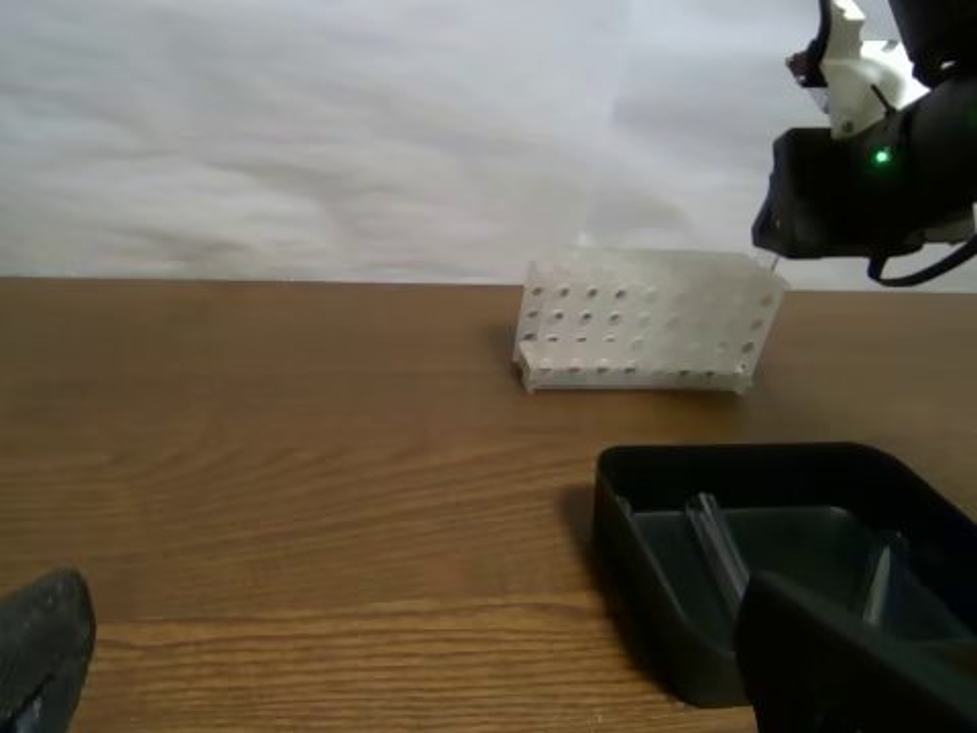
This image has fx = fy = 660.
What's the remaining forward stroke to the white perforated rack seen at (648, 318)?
15.0 inches.
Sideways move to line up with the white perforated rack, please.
6.4 inches to the right.
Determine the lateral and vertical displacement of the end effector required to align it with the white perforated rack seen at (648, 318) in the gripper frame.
6.4 inches to the right, 4.2 inches down.
